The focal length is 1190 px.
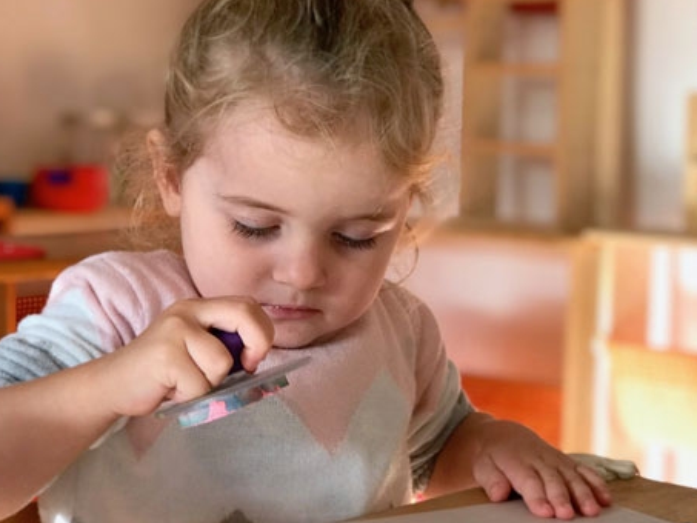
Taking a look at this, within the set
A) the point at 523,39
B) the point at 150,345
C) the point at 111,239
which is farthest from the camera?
the point at 523,39

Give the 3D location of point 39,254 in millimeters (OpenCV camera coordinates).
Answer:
(-365, -8, 1394)

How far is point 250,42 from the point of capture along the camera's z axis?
817mm

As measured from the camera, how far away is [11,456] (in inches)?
27.1

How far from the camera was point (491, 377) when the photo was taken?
3.35 meters

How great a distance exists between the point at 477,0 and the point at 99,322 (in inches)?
98.3

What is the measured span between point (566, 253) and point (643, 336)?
0.28 metres

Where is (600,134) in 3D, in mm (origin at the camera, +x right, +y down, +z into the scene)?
(644, -324, 3064)

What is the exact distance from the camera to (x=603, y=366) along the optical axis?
9.23 feet

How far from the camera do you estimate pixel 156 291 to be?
0.82m

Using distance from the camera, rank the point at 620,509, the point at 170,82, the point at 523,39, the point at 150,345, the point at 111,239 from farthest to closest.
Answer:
the point at 523,39 → the point at 111,239 → the point at 170,82 → the point at 620,509 → the point at 150,345

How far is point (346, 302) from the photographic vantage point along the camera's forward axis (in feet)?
2.74

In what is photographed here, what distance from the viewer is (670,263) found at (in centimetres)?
300

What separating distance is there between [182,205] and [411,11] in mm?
218

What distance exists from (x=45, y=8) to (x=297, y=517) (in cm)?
277

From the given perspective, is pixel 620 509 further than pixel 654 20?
No

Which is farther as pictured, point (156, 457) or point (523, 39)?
point (523, 39)

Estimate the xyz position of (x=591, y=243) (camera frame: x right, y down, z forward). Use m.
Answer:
(0.59, -0.04, 2.90)

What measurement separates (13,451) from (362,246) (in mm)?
273

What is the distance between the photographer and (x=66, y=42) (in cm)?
340

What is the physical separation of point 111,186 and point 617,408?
4.89ft

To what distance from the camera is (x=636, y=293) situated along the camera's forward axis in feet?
9.63

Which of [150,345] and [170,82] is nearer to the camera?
[150,345]
